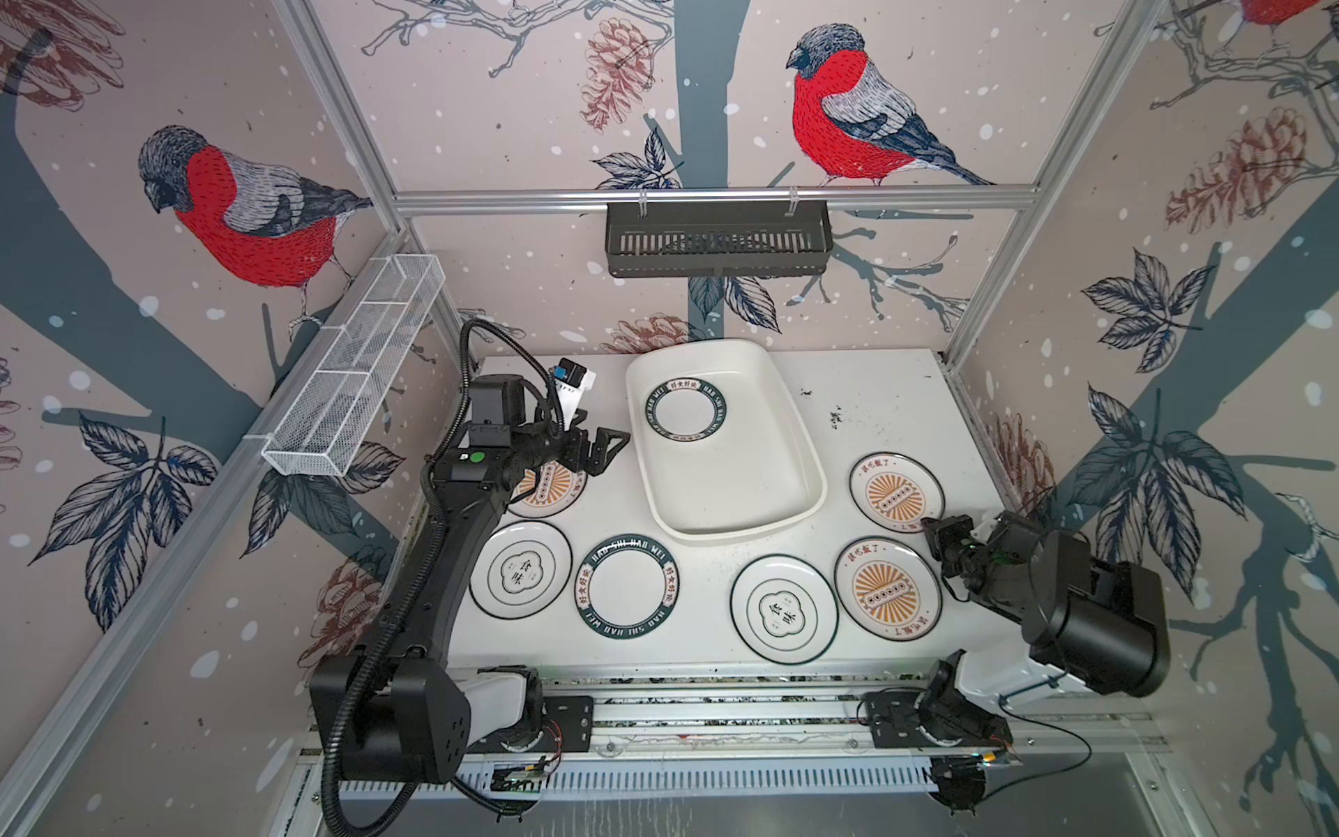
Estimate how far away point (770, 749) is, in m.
0.734
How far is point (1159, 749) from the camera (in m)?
0.734
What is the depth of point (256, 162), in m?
0.680
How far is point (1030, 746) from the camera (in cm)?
72.7
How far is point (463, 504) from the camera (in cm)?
51.6
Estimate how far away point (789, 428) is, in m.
1.040
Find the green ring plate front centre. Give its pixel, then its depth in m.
(627, 586), 0.882 m
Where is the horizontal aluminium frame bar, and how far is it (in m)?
(400, 197), 0.942 m
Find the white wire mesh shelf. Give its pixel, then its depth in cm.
(321, 434), 70.9 cm
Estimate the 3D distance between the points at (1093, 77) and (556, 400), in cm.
96.3
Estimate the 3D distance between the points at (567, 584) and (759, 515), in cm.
36.6
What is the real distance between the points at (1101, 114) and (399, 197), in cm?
121.1
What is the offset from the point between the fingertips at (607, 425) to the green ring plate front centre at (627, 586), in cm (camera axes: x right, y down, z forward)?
2.1, 28.5, 9.0
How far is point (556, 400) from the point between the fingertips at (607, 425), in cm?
14.4
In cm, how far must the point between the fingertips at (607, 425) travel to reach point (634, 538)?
25.7
